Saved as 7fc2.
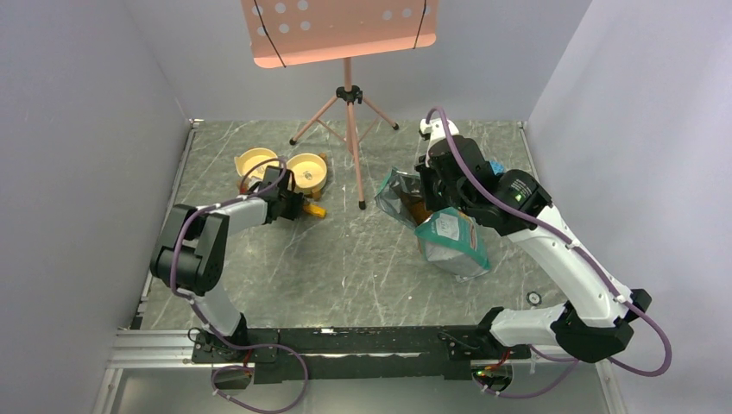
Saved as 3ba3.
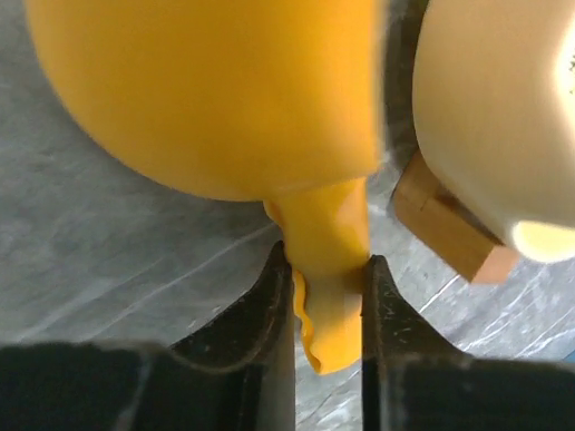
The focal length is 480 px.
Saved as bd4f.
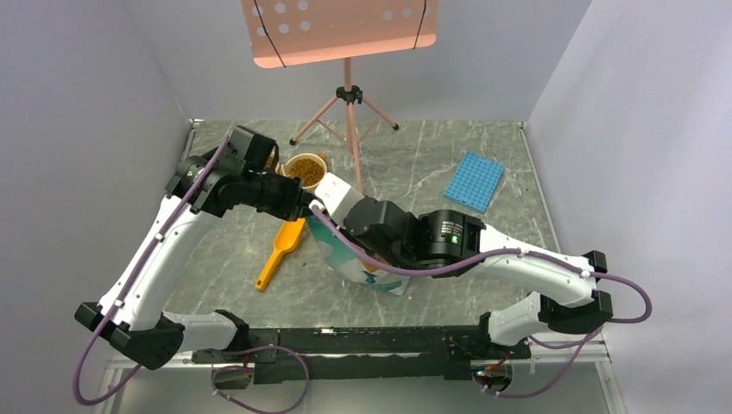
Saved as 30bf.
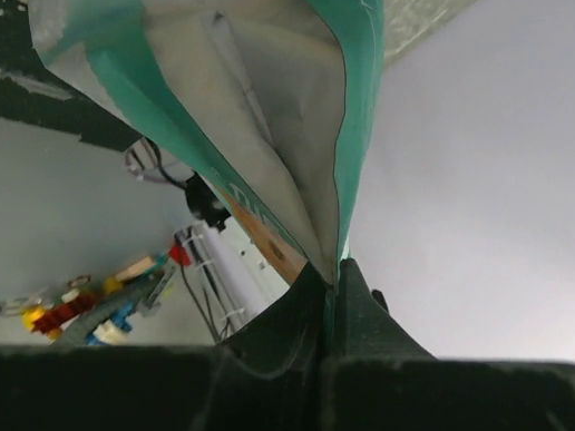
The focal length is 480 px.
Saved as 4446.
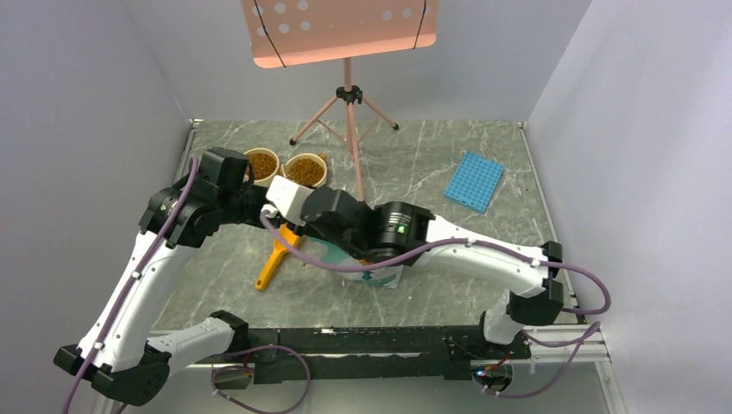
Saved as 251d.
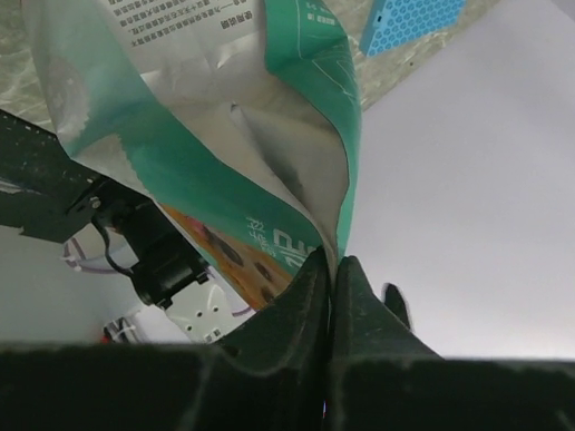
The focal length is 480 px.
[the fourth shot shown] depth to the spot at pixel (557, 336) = 690 millimeters
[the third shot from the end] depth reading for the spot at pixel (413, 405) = 31 millimeters
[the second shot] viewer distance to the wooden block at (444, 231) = 155 millimeters
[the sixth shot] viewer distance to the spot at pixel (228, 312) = 589 millimeters
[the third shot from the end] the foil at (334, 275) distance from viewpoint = 120 millimeters
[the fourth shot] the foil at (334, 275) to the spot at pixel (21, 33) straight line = 405 millimeters
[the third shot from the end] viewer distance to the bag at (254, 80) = 144 millimeters
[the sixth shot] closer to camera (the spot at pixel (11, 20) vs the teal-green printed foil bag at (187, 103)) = the teal-green printed foil bag at (187, 103)
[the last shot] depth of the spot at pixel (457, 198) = 821 millimeters
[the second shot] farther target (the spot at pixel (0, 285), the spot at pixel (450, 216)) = the spot at pixel (450, 216)
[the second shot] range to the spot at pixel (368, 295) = 109 millimeters
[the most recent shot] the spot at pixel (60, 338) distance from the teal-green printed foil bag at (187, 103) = 768 millimeters
